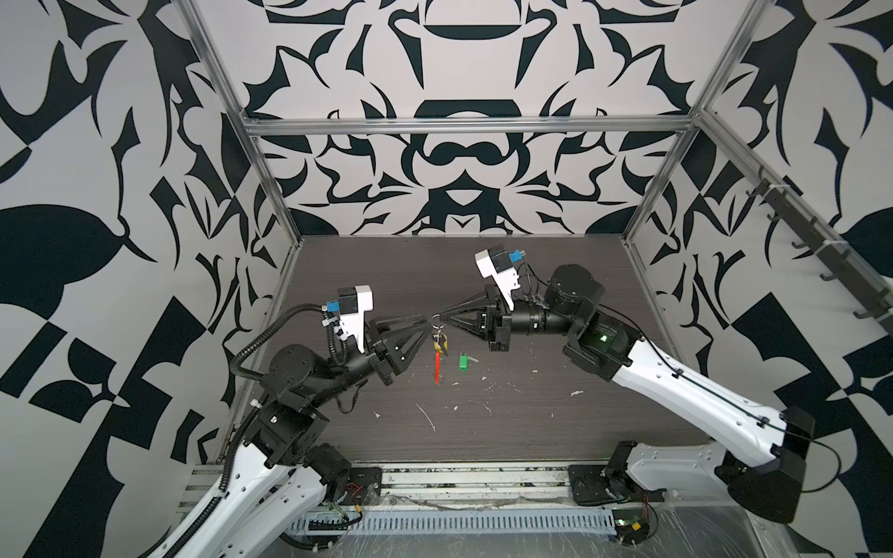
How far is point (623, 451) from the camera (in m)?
0.67
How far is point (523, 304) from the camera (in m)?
0.53
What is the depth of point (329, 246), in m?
1.23
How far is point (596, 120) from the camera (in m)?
0.96
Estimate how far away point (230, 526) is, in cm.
44.3
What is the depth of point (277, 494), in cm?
58.5
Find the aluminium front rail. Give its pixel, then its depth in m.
(441, 483), 0.761 m
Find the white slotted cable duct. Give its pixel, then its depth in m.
(299, 521), 0.716 m
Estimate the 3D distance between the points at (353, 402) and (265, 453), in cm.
13.6
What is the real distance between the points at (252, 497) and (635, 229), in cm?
126.4
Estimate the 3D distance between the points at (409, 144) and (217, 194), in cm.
51.3
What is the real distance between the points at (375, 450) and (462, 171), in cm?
79.8
